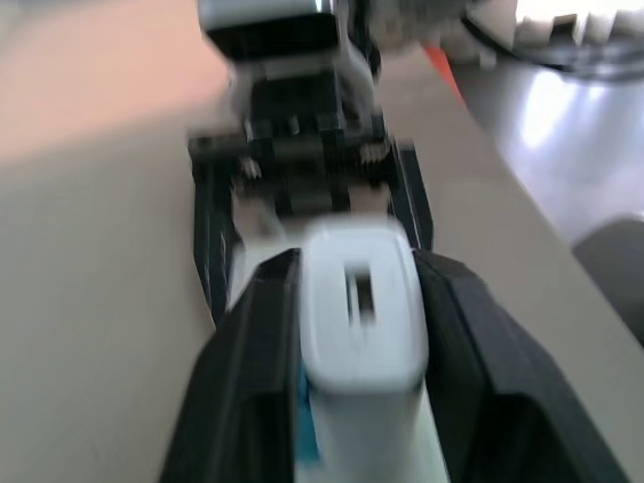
How far into the scene is the surface at (421, 65), counting from the camera? No need to be exact.
approximately 30 cm
camera to the charger located at (362, 319) distance pls
No need to be exact.
approximately 8 cm
Who is nearer to the camera, the surface at (429, 274) or the surface at (288, 176)?
the surface at (429, 274)
The surface at (278, 222) is how far from the camera? No need to be exact.
approximately 18 cm
What's the depth to the surface at (253, 78)? No need to be exact.
approximately 17 cm
